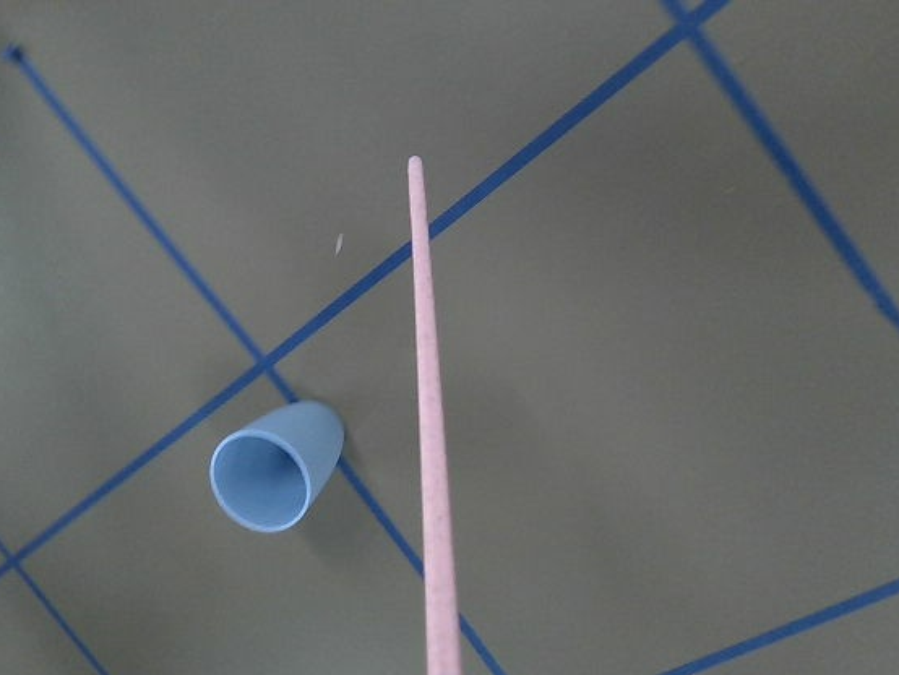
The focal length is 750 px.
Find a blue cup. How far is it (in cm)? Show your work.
Location: (273, 466)
Endpoints: (234, 519), (314, 403)
Apparent span = sqrt((314 - 234)^2 + (519 - 403)^2) = 141 px
Physical span ≈ 11.1 cm
Distance = focal length * physical span / apparent span = 750 * 11.1 / 141 = 59.0 cm
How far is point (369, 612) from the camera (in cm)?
67.4
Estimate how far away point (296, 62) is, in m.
0.541
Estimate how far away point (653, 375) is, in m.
0.531
